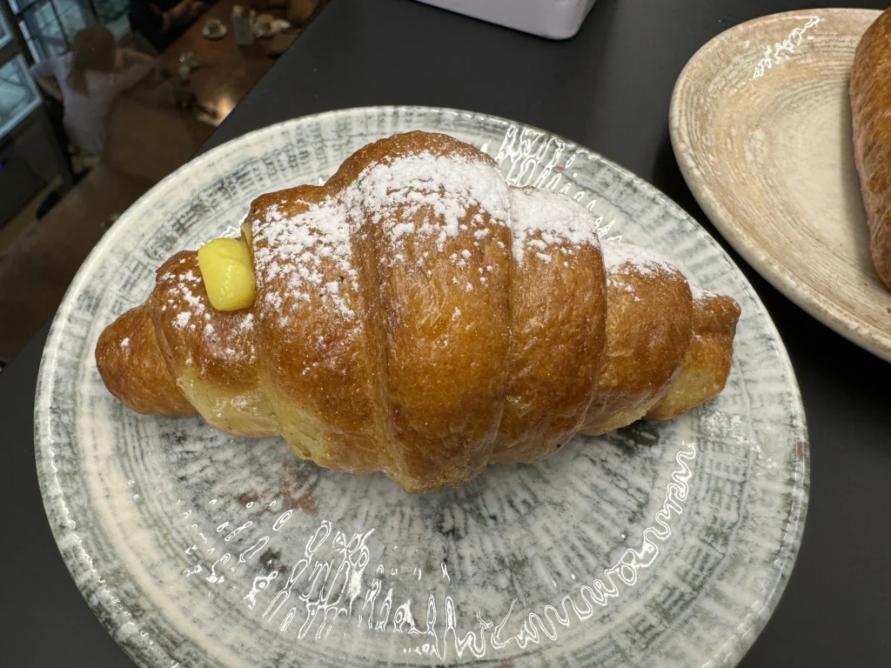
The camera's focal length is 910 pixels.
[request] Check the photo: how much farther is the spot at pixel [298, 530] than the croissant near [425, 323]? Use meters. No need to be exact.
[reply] Subtracting the depth of the croissant near [425, 323] from that of the spot at pixel [298, 530] gives 0.04 m.
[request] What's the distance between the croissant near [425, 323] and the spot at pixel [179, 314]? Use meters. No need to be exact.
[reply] The actual distance between the croissant near [425, 323] and the spot at pixel [179, 314] is close to 0.07 m.
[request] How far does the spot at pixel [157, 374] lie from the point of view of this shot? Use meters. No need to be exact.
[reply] Along the camera's viewing axis, the spot at pixel [157, 374] is 0.25 m out.
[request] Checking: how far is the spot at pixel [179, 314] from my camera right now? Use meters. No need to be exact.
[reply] From where the picture was taken, the spot at pixel [179, 314] is about 0.24 m away.
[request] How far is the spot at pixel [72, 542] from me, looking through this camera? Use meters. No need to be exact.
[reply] The spot at pixel [72, 542] is at a depth of 0.24 m.
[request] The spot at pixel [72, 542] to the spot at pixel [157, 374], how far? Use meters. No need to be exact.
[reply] The spot at pixel [157, 374] lies at a distance from the spot at pixel [72, 542] of about 0.05 m.
